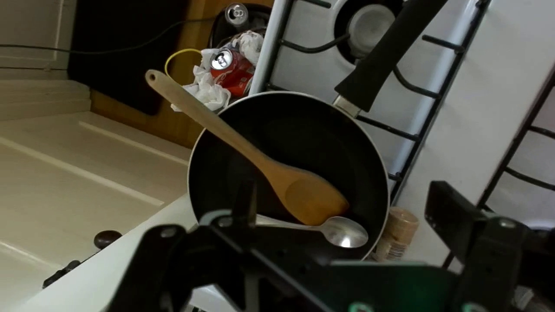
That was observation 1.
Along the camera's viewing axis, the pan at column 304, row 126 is 421 millimetres out.
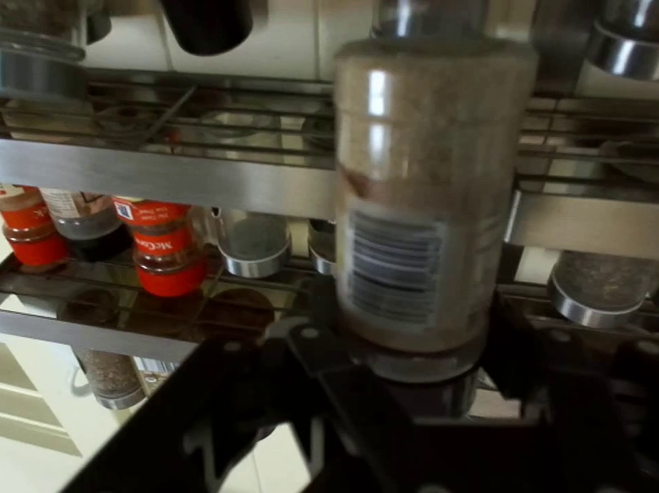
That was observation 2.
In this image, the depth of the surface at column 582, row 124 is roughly 244 millimetres.
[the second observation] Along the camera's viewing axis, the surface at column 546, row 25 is 227 millimetres out.
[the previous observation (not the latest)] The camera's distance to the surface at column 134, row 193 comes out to 1054 millimetres.
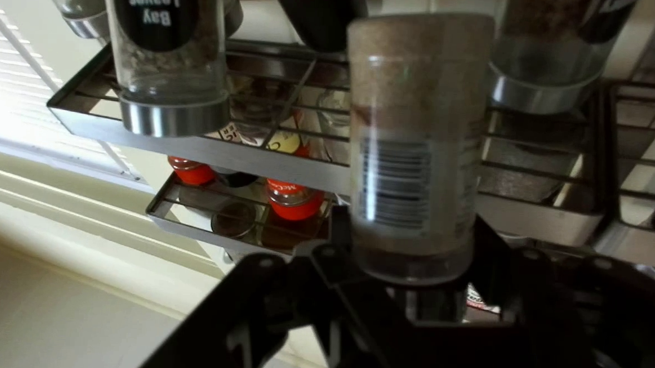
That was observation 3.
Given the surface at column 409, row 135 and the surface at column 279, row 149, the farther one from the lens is the surface at column 279, row 149.
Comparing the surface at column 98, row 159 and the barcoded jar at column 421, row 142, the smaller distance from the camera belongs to the barcoded jar at column 421, row 142.
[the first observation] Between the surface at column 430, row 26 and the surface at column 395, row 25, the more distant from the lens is the surface at column 430, row 26.
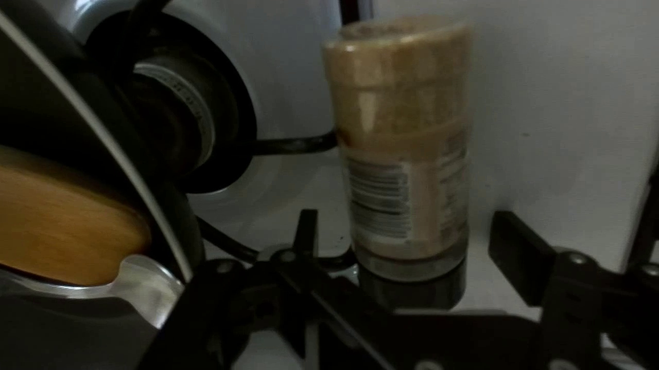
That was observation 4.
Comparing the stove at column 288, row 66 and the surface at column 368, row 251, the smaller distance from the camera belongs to the surface at column 368, row 251.
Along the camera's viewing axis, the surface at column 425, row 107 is 108 millimetres out.
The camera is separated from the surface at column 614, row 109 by 138 millimetres.
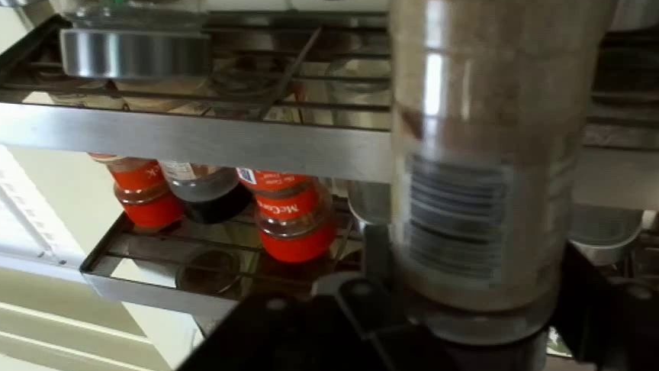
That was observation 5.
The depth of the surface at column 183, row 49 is 173 millimetres.
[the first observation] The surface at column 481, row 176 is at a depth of 431 millimetres.
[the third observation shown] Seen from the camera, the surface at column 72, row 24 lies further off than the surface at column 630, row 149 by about 50 millimetres.
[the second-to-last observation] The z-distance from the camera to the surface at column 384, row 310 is 89 millimetres.
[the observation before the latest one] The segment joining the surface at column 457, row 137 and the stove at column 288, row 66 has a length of 82 millimetres.
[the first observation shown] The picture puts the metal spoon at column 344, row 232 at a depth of 427 millimetres.
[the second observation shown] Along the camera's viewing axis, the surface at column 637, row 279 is 246 millimetres out.
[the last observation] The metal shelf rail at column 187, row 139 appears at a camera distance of 227 millimetres.
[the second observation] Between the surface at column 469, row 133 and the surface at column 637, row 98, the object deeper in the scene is the surface at column 637, row 98.
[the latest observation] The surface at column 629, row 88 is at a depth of 199 millimetres.
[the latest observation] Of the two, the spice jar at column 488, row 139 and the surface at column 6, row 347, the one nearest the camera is the spice jar at column 488, row 139.
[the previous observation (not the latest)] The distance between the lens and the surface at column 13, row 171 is 133 millimetres.
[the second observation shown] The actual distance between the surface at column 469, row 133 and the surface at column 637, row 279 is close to 185 millimetres.
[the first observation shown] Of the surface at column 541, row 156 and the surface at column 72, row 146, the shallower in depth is the surface at column 541, row 156.
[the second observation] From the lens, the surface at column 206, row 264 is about 322 millimetres away.
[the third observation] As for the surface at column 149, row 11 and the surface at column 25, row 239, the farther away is the surface at column 25, row 239.
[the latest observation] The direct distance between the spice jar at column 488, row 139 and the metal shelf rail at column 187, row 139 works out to 151 millimetres.
